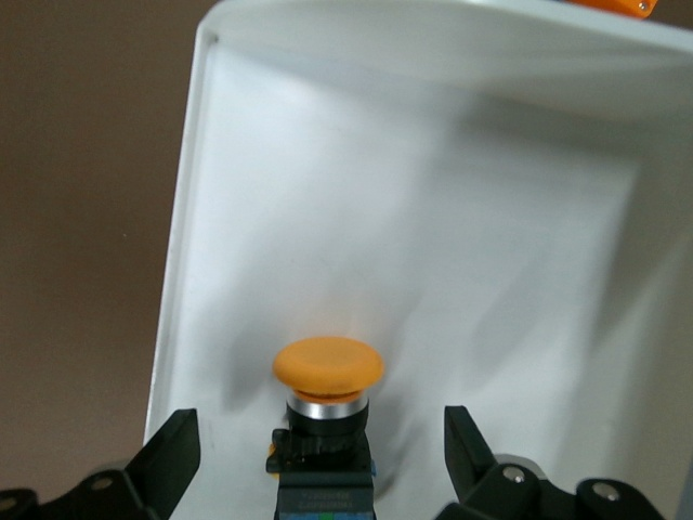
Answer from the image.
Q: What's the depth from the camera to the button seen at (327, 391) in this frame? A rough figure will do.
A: 133 millimeters.
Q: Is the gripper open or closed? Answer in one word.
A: Open
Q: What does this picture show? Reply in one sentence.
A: A push button with a rounded orange top sits between two black gripper fingers, above a white tray on a brown surface.
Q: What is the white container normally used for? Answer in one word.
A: Storage
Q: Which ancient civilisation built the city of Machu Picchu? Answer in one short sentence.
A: The Inca built Machu Picchu.
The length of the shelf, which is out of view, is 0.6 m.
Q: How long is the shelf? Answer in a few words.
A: 0.6 m
